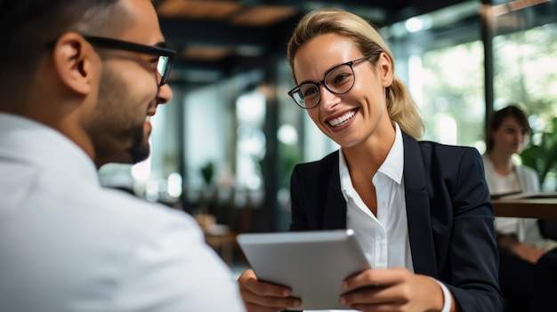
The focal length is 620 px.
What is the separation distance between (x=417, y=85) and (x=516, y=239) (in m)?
3.42

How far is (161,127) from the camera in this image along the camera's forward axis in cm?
1477

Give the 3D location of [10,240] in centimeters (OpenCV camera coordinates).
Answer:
(-25, 8, 57)

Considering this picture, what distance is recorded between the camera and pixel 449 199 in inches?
55.9

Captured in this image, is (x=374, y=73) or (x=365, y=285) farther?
(x=374, y=73)

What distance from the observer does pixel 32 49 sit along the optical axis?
713 mm

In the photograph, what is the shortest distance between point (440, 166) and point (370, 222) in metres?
0.22

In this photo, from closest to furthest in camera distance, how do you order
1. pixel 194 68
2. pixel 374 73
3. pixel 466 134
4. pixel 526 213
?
pixel 374 73 → pixel 526 213 → pixel 466 134 → pixel 194 68

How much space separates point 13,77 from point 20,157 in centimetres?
14

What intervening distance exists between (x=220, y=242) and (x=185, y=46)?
3.14 m

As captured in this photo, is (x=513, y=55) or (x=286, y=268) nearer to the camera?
(x=286, y=268)

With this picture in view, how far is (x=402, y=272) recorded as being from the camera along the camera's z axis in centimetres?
106

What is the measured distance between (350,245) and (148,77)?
393mm

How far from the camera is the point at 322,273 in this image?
1.06 metres

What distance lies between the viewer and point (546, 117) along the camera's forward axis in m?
4.90

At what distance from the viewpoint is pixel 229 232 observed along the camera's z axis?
36.4ft

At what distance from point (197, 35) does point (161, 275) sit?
8.52m

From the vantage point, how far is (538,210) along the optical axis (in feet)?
6.84

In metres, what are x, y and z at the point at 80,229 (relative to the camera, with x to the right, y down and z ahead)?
(-0.18, 0.07, 0.57)

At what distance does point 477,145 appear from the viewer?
5852 millimetres

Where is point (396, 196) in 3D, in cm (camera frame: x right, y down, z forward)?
(29, 10, 153)

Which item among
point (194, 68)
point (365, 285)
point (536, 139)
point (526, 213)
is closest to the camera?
point (365, 285)
